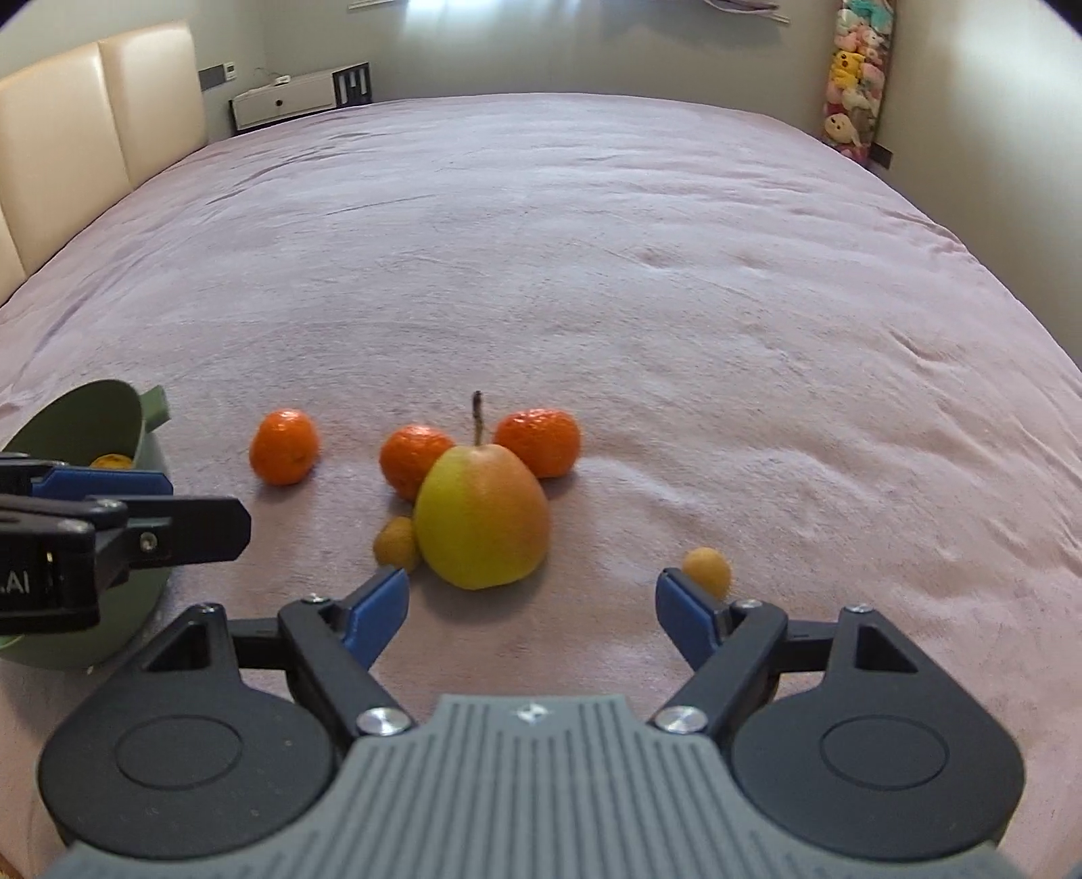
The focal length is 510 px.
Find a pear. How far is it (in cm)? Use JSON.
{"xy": [482, 508], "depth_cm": 21.5}
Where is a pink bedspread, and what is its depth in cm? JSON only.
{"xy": [798, 383], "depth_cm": 33.2}
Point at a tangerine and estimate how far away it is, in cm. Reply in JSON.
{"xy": [283, 453], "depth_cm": 27.2}
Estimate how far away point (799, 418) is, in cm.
30.9
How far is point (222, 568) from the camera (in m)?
0.249
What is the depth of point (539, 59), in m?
1.655
